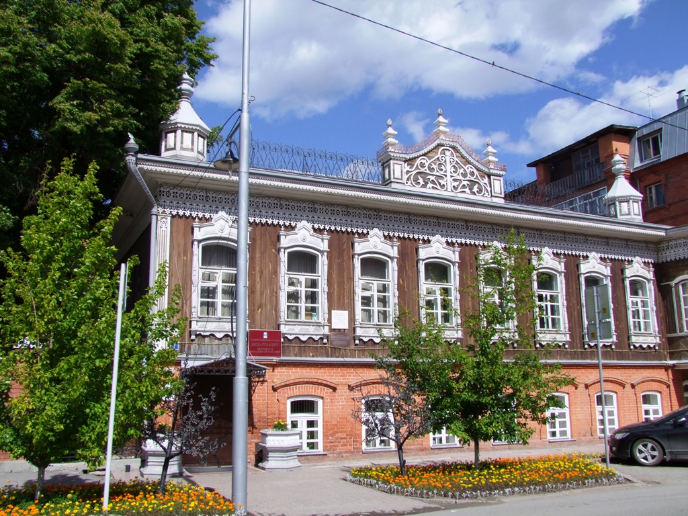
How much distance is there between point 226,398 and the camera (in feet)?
51.6

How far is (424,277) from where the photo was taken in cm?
1861

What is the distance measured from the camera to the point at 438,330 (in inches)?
524

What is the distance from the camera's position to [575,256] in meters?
21.2

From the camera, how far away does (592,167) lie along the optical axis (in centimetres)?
3803

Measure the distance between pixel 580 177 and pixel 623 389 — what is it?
20446 millimetres

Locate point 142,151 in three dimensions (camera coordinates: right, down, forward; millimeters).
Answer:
(-6395, -3384, 20812)

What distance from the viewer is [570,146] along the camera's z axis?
39438 mm

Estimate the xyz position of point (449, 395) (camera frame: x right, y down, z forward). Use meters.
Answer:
(2.09, 2.73, 13.01)

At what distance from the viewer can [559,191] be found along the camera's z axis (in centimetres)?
3631

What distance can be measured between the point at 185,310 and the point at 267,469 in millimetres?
4107

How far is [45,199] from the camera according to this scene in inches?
420

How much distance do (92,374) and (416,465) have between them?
7836 mm

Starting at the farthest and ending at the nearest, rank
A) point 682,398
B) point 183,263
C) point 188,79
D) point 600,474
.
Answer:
point 682,398 → point 188,79 → point 183,263 → point 600,474

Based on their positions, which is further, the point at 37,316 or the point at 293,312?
the point at 293,312

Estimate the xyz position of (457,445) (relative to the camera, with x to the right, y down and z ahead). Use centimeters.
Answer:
(310, 515, 1795)

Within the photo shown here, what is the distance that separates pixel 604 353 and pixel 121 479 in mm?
14840

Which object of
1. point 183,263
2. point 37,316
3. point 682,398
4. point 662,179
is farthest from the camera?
point 662,179

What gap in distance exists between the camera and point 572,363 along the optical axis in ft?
66.0

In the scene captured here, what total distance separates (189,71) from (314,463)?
14081 mm

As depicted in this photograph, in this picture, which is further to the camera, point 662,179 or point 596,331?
point 662,179

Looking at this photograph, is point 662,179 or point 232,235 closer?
point 232,235

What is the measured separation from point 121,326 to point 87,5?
11935 mm
